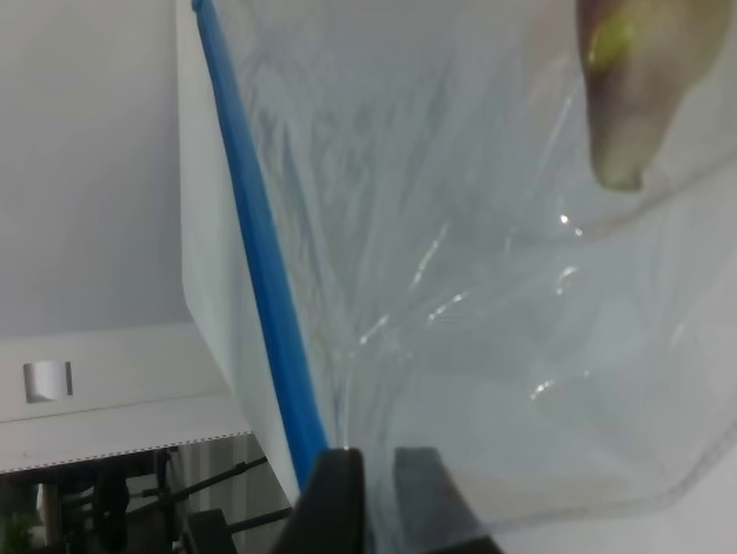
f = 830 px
hey which is further back, the surface at (44,86) or the surface at (146,206) Answer: I think the surface at (146,206).
From this vantage point, how far off is the surface at (138,109)? Answer: About 31.2 inches.
Pick the farther one: the surface at (106,24) or the surface at (61,241). Answer: The surface at (61,241) lies farther out.
Range to the surface at (61,125)? Answer: Depth: 30.3 inches.
